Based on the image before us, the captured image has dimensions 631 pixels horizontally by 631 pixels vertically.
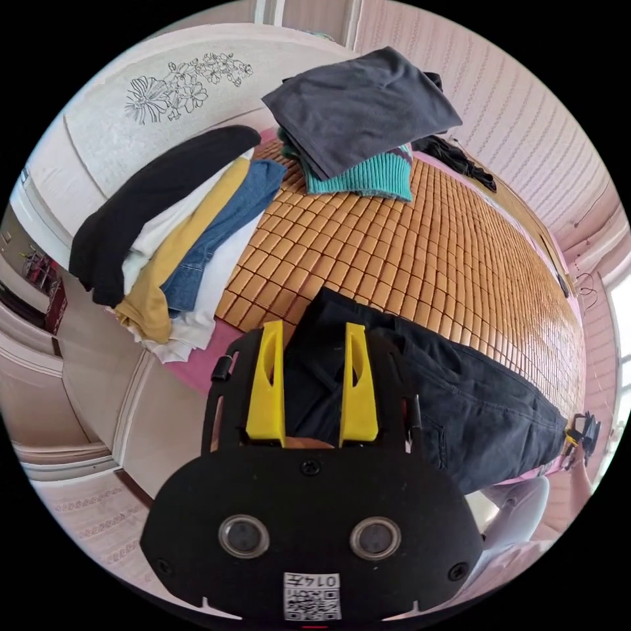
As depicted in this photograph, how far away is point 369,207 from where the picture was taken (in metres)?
0.349

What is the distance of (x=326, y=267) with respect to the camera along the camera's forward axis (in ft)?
0.938

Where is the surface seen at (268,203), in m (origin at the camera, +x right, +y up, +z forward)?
(-0.089, 0.217, 0.291)

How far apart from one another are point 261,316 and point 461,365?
1.039 ft

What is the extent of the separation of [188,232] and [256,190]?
14.4cm

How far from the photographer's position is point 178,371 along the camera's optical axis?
8.84 inches

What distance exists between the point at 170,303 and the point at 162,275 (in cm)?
3.9

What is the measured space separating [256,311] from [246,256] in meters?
0.101

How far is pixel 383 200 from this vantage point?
367 mm

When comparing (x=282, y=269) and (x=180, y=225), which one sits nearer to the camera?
(x=180, y=225)

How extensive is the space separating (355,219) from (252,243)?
20.3 centimetres

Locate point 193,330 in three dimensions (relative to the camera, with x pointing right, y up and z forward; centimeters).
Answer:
(-16.8, -1.1, 21.9)

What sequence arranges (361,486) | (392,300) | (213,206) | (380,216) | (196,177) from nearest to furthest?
(361,486) < (196,177) < (213,206) < (392,300) < (380,216)

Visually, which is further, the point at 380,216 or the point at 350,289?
the point at 380,216

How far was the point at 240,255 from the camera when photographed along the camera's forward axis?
276 millimetres

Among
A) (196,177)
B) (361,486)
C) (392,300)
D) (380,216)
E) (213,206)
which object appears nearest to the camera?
(361,486)

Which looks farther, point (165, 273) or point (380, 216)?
point (380, 216)

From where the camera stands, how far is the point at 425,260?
31.2cm

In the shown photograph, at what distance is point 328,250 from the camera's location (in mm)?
297

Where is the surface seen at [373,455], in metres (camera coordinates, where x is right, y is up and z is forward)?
(0.018, -0.042, 0.049)

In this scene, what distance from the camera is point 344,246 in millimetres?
305

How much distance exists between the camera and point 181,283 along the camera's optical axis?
19.7 cm

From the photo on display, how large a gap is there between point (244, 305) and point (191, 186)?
176 mm
